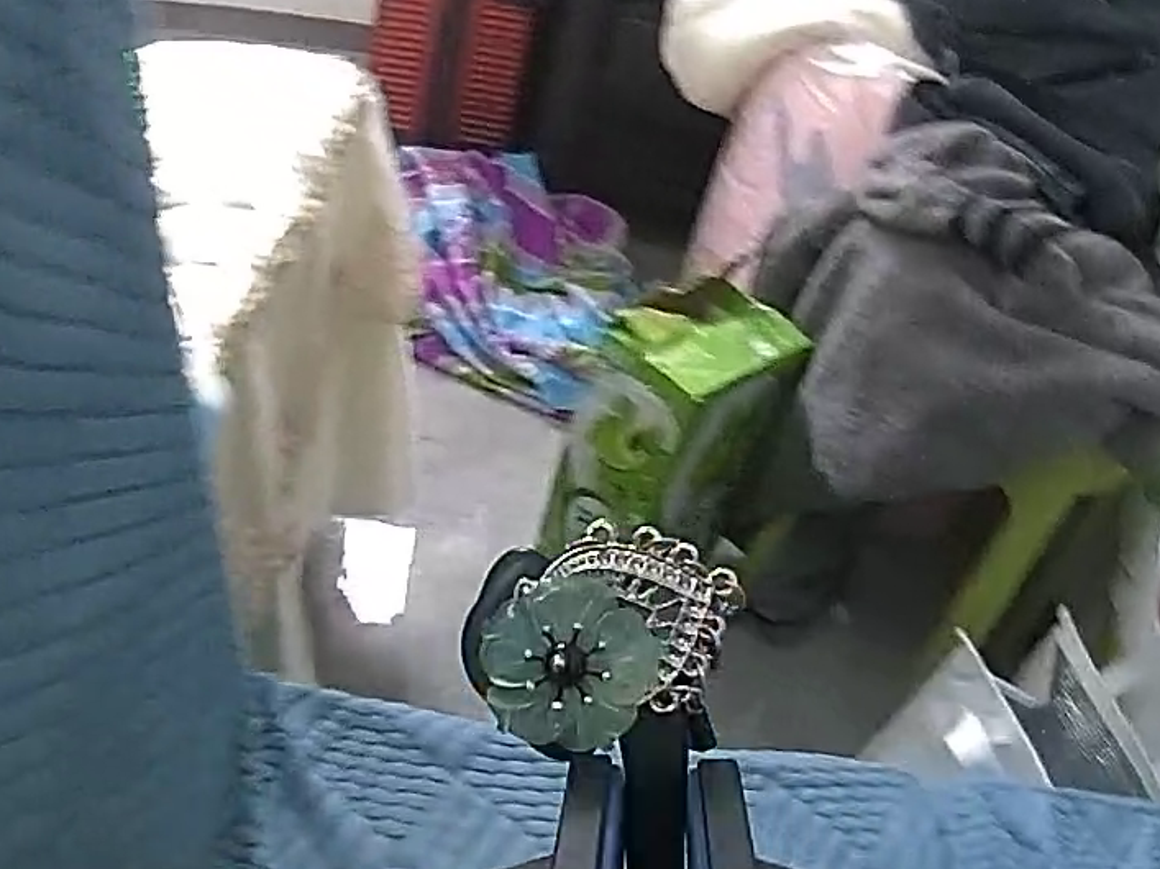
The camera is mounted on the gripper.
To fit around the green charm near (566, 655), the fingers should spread 2.2 cm.
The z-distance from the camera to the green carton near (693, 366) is 84.6 cm.
